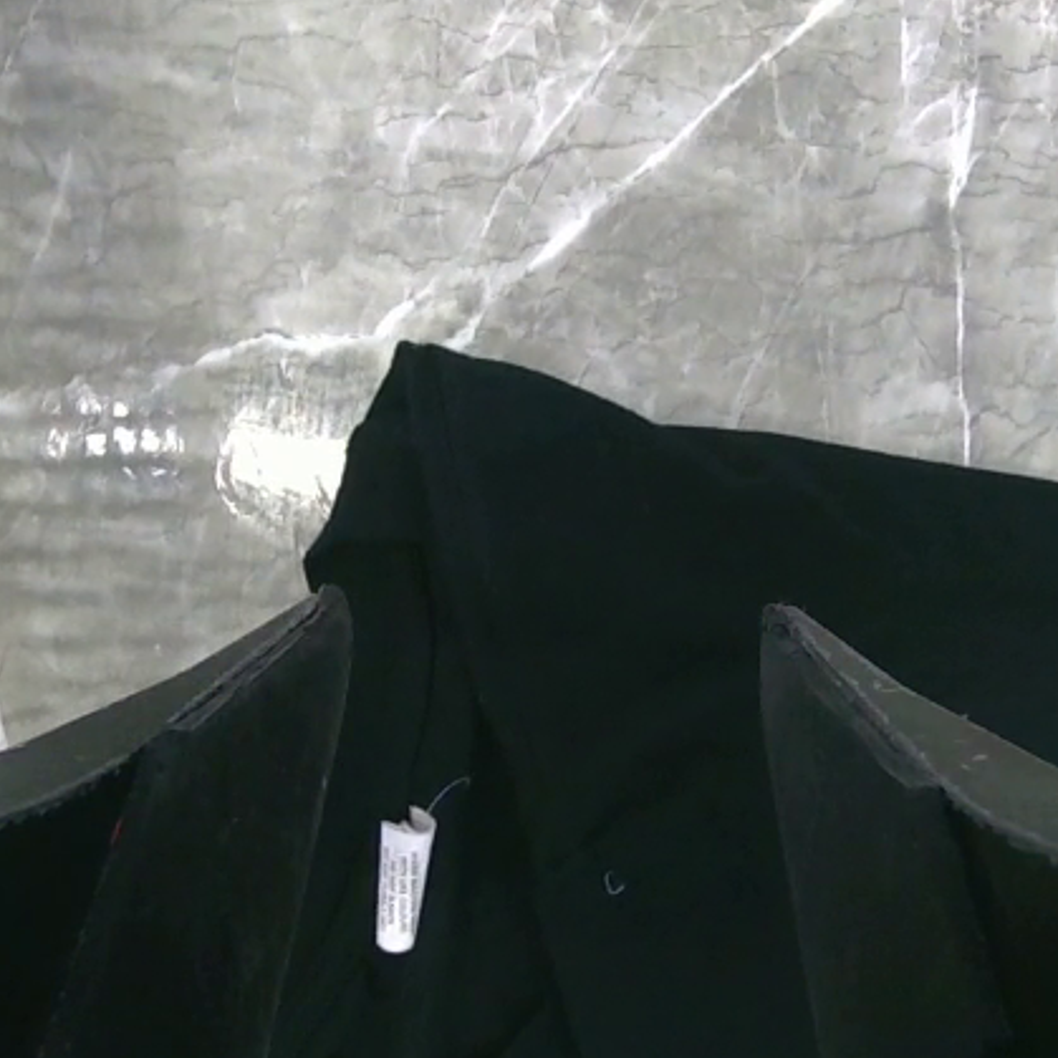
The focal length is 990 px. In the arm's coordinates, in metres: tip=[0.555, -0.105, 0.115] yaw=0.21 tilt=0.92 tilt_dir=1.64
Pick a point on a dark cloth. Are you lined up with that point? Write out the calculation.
Dark cloth: at (559, 564)
Going straight down, the gripper lands at: (503, 591)
Offset right in the image ≈ 0.013 m
Offset up in the image ≈ 0.007 m
Image right, in the arm's axes = (cos(yaw), sin(yaw)) = (cos(0.21), sin(0.21)) = (0.978, 0.208)
Image up, in the arm's axes = (-sin(yaw), cos(yaw)) = (-0.208, 0.978)
Move = offset right × image right + offset up × image up = 0.013 × (0.978, 0.208) + 0.007 × (-0.208, 0.978) = (0.011, 0.010) m
New position = tip + move = (0.555, -0.105) + (0.011, 0.010) = (0.566, -0.095) m
Distance to move = √(0.011² + 0.010²) = 0.015 m
Lined up (within 0.02 m)? 0.015 < 0.02, so yes
